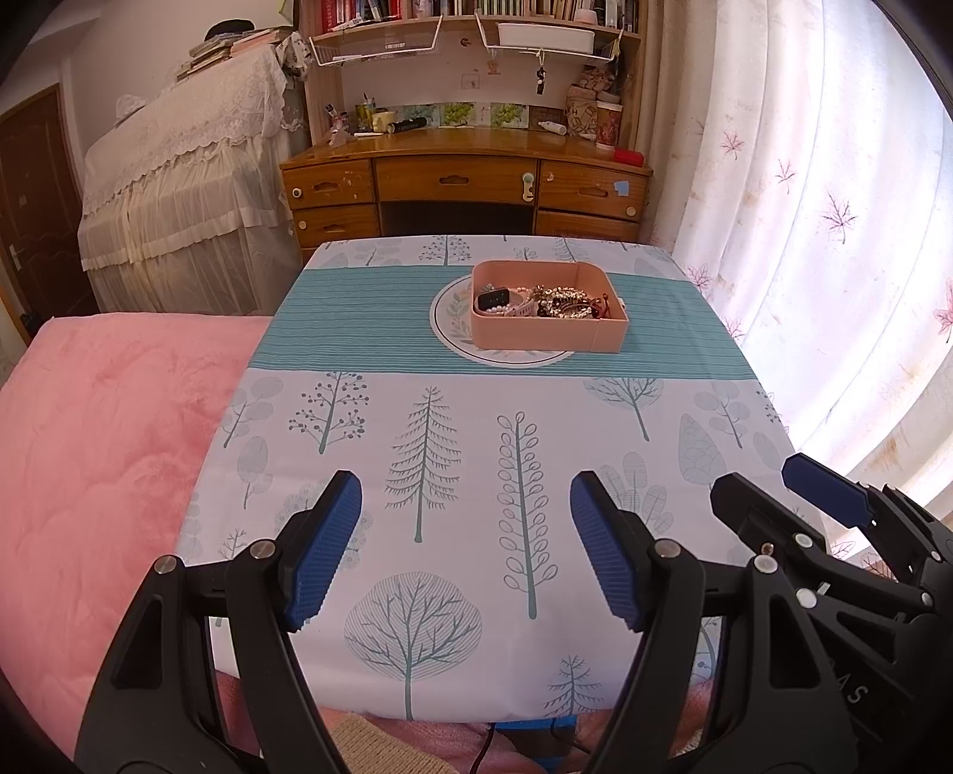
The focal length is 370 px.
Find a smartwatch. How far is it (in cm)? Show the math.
Position in the image: (496, 296)
Edges: (475, 303), (510, 294)
Span in the image = sqrt((510 - 475)**2 + (303 - 294)**2) = 36 px
Actual span ~ 4.8 cm
Depth = focal length * actual span / span in the image = 370 * 4.8 / 36 = 49.3 cm
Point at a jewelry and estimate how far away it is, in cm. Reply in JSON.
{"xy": [557, 301], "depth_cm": 45.1}
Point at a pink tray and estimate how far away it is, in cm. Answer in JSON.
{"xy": [551, 340], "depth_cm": 40.6}
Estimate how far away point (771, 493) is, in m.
0.27
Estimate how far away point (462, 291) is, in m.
0.50
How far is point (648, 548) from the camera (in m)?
0.07
